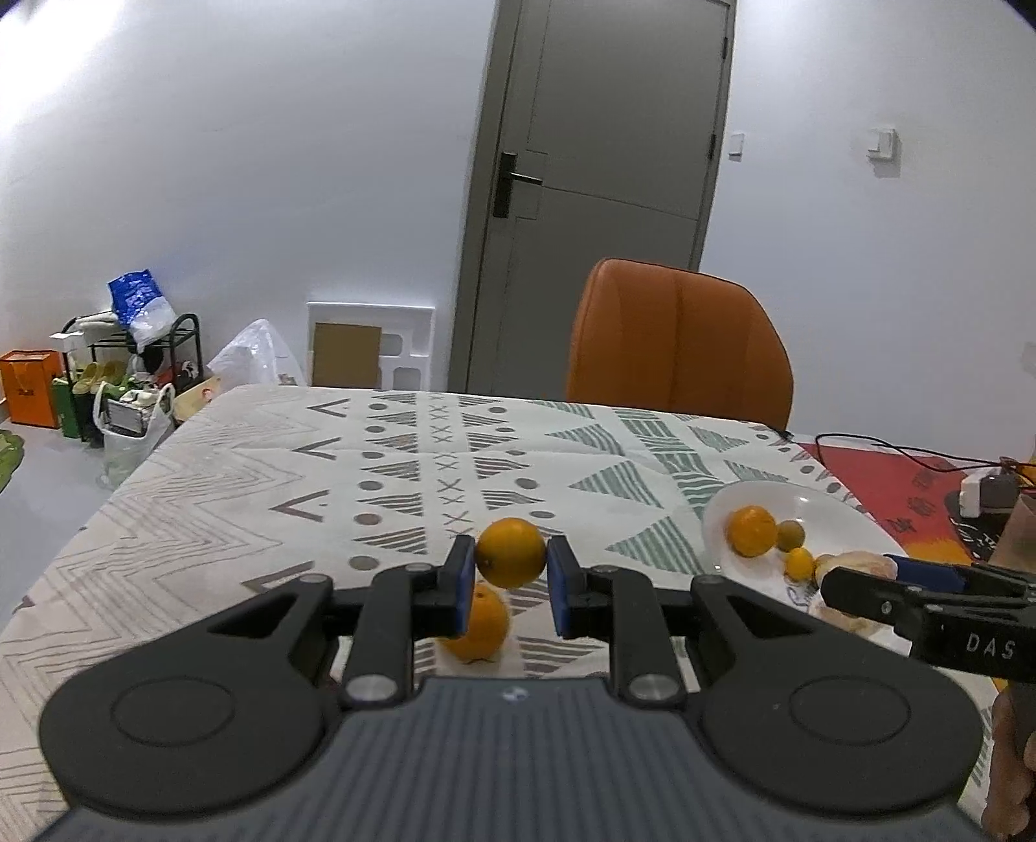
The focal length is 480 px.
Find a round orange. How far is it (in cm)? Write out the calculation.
Location: (513, 552)
Edges: (510, 517), (510, 589)
Span in pixels = 589 - 517 = 72 px
Real span ≈ 2.2 cm
Distance = focal length · real span / span in pixels = 480 · 2.2 / 72 = 14.7 cm
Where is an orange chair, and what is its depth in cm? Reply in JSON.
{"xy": [680, 344], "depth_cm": 82.9}
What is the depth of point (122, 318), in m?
1.250
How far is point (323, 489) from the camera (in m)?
0.342
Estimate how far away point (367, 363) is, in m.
1.633
